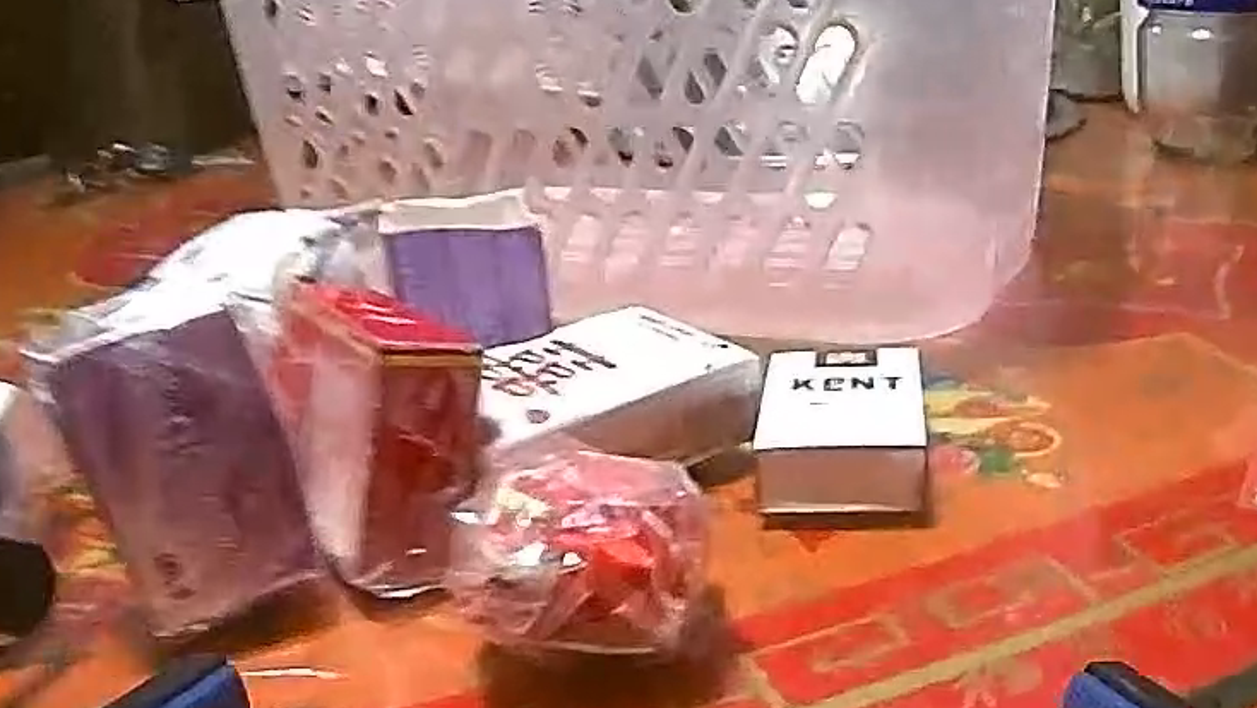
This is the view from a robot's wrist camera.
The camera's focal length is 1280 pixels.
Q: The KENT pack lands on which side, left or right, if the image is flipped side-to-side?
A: left
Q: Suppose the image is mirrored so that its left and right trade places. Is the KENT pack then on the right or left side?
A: left
